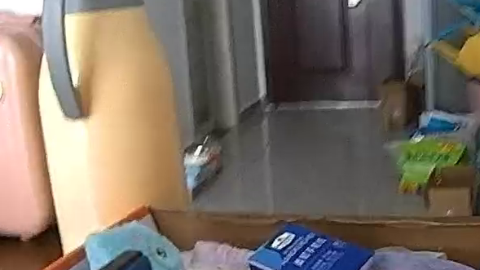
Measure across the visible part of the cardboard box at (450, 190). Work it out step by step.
Physical size ≈ 18.0 cm
Edge pixels: (424, 190), (475, 190)
Apparent size = 475 - 424 = 51 px
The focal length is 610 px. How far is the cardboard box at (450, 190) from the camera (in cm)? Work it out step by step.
Depth = focal length * physical size / apparent size = 610 * 18.0 / 51 = 215.3 cm
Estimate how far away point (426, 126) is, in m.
2.93
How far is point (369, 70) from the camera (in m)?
4.69
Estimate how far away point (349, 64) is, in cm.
471.3
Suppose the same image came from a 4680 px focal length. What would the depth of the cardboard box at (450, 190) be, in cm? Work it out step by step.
Depth = focal length * physical size / apparent size = 4680 * 18.0 / 51 = 1651.8 cm
